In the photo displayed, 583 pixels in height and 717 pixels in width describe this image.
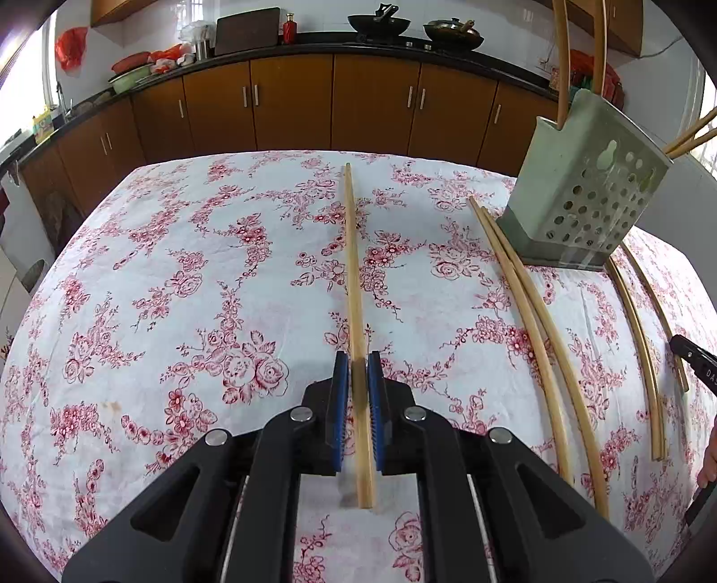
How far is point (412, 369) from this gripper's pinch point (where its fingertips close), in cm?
2.8

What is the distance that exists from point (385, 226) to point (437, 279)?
0.192 feet

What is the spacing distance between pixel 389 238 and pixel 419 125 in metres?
1.224

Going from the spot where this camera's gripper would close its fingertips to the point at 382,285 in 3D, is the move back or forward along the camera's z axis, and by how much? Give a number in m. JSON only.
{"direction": "forward", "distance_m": 0.035}

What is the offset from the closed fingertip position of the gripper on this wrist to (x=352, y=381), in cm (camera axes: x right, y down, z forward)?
(-0.2, 0.6, -0.8)

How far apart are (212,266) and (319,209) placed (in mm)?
93

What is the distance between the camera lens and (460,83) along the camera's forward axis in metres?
0.927

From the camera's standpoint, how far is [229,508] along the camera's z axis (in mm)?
49

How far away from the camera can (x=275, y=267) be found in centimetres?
16.9

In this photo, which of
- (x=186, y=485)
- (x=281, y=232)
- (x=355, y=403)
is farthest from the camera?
(x=281, y=232)

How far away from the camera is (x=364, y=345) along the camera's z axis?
136 mm

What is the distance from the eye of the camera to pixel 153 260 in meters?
0.166

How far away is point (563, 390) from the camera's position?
124mm

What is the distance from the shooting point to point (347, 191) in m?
0.219

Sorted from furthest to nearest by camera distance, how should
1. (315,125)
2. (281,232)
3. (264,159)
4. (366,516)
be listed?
(315,125)
(264,159)
(281,232)
(366,516)

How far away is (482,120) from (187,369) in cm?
145.9

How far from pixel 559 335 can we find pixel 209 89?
4.993 ft

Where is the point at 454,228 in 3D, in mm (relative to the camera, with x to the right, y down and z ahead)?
(77, -50, 208)

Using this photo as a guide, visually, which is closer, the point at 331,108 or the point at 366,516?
the point at 366,516

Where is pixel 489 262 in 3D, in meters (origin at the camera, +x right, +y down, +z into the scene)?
(0.097, -0.021, 0.187)

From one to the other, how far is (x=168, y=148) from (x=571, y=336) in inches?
69.87

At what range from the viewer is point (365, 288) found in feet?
0.535

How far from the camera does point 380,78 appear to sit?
0.948 m

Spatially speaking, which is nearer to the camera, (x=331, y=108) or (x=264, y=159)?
(x=264, y=159)

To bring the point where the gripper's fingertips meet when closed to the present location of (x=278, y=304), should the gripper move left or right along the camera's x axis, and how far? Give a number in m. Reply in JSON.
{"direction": "left", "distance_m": 0.044}

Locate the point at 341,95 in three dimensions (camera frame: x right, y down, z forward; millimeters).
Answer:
(-73, -882, 1017)
